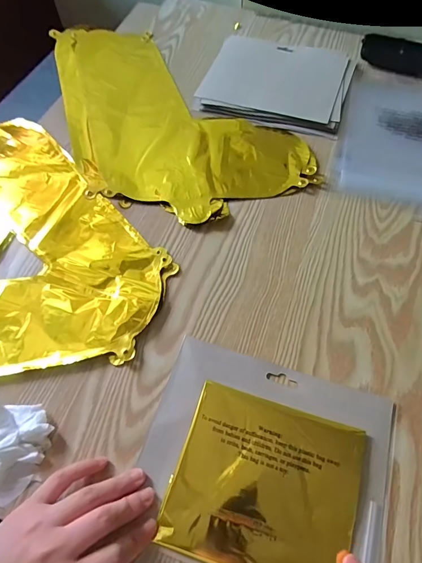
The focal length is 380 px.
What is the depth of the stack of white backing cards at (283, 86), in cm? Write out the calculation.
Edges: (206, 73), (344, 100)
Real span: about 20.8 cm
Span in pixels = sqrt((344 - 206)^2 + (100 - 73)^2) = 141 px
Distance from the camera = focal length * real span / span in pixels = 380 * 20.8 / 141 = 56.1 cm
